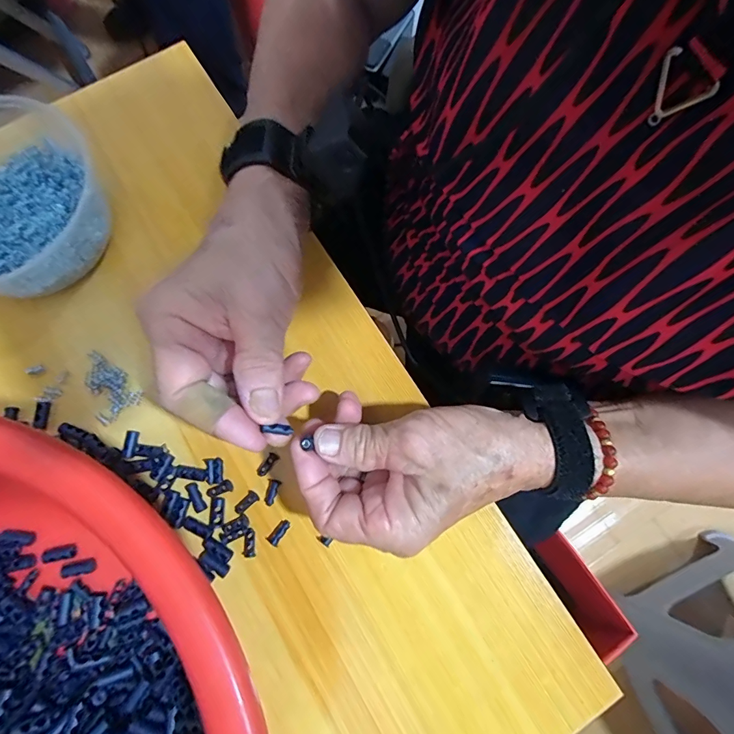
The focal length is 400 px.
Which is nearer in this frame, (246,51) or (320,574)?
(320,574)

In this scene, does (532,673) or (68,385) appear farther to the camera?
(68,385)

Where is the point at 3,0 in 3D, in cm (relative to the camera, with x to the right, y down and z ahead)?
(-84.3, -85.1, 91.9)

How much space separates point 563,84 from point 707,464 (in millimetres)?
210

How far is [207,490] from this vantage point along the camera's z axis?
10.48 inches

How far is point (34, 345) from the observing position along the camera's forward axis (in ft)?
0.949

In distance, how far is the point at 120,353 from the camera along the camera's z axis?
11.31 inches

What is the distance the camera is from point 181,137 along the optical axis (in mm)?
344

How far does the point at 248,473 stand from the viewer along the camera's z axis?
0.883 feet

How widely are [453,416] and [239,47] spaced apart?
863mm

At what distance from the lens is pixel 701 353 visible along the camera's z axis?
200mm

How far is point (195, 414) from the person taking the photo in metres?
0.190

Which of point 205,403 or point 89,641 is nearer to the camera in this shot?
point 205,403

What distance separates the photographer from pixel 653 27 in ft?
0.510

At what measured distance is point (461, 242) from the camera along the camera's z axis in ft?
0.835

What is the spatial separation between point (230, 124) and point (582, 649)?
18.59 inches

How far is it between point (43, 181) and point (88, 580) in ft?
0.958

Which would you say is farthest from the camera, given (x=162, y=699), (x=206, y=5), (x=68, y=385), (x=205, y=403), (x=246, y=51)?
(x=246, y=51)

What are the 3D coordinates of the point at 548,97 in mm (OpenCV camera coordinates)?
(89, -131, 193)

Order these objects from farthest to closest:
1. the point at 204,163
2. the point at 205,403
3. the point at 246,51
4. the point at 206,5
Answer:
the point at 246,51
the point at 206,5
the point at 204,163
the point at 205,403

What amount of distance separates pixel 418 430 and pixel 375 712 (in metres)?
0.180

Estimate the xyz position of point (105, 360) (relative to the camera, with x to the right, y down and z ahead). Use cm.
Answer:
(-18.9, -0.5, 28.6)

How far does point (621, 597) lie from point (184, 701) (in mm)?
731
